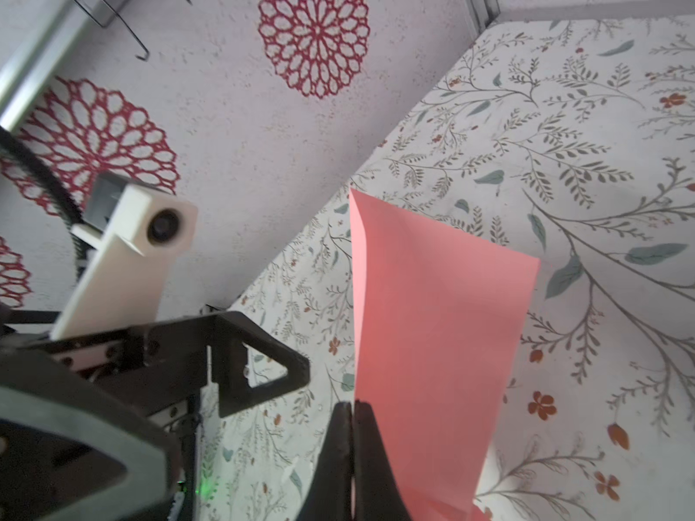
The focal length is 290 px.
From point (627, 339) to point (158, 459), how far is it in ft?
0.84

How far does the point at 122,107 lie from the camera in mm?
406

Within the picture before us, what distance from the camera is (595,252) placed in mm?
217

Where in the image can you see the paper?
[431,333]

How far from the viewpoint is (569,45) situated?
1.056 ft

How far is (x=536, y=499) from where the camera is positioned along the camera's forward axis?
0.18 meters

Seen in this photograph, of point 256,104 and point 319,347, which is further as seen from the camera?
point 256,104

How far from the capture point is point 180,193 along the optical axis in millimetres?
489

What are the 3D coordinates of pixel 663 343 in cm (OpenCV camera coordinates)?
(19.4, 4.8, 17.4)

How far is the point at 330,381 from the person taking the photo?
1.057 feet

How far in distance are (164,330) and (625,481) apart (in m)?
0.27

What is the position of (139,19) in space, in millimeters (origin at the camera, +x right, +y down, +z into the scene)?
(-259, -283, 363)

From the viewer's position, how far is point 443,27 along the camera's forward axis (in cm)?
48.7

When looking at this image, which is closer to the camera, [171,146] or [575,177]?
[575,177]

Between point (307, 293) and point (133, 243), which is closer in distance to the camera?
point (133, 243)

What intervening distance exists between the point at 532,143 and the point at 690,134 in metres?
0.11

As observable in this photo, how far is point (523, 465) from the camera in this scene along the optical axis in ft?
0.63

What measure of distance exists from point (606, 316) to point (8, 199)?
2.299ft
